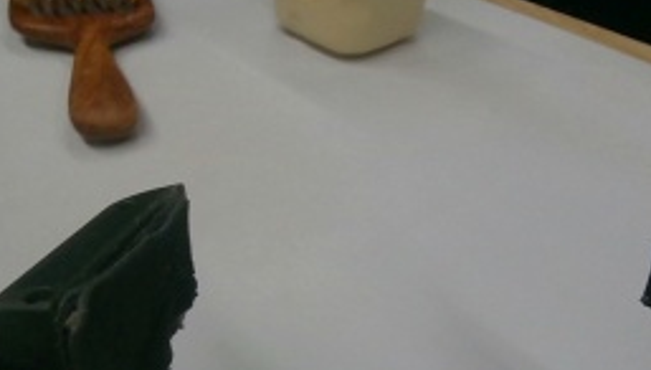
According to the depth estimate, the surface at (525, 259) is 21.7 centimeters from the camera.
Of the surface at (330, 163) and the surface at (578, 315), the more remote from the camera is the surface at (330, 163).
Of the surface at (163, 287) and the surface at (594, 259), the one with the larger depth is the surface at (594, 259).
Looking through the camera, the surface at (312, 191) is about 24.6 centimeters away.
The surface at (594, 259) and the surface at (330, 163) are 12.3 centimeters apart.
